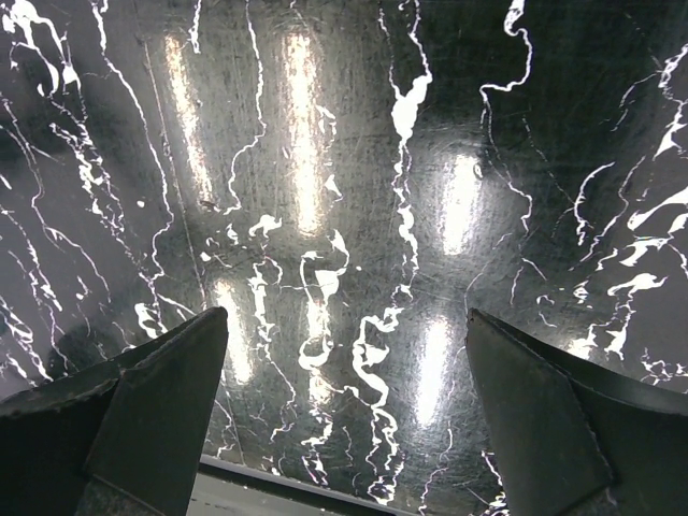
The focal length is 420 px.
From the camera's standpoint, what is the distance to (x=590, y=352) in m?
0.23

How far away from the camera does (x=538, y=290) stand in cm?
21.4

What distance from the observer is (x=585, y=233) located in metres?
0.19

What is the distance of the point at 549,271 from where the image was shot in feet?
0.68

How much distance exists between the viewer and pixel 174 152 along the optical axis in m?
0.22

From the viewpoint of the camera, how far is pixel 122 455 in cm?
8.1

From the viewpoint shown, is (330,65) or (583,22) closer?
(583,22)

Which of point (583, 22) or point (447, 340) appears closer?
point (583, 22)

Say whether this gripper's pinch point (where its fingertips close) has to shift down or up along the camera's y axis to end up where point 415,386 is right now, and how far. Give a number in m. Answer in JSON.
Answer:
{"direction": "down", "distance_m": 0.063}

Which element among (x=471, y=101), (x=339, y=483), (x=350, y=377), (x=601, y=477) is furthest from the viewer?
(x=339, y=483)

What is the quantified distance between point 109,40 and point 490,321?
212 millimetres

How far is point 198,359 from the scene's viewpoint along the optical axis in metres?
0.12

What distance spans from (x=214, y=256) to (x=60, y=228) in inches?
4.60

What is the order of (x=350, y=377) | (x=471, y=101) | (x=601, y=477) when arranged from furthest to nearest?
(x=350, y=377) > (x=471, y=101) > (x=601, y=477)

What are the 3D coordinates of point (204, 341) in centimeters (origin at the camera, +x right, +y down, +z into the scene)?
(-4.3, 2.4, 12.6)

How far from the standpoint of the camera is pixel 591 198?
0.18 metres

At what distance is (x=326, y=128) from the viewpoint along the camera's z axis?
0.639 feet

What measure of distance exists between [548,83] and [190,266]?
0.727ft

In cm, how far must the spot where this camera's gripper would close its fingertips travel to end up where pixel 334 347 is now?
13.6

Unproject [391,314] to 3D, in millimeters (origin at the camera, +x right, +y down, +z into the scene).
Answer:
(26, 31, 250)

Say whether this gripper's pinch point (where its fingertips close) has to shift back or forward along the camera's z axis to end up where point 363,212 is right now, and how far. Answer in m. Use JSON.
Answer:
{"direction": "forward", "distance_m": 0.066}

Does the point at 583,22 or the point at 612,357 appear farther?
the point at 612,357

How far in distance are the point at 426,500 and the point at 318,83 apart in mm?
346

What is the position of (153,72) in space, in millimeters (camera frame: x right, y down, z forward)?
(-94, -92, 201)

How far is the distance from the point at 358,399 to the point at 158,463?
0.726ft

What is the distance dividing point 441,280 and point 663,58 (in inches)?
5.08

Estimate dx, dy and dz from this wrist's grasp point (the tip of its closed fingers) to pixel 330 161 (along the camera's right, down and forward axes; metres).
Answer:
(-0.007, -0.068, 0.054)
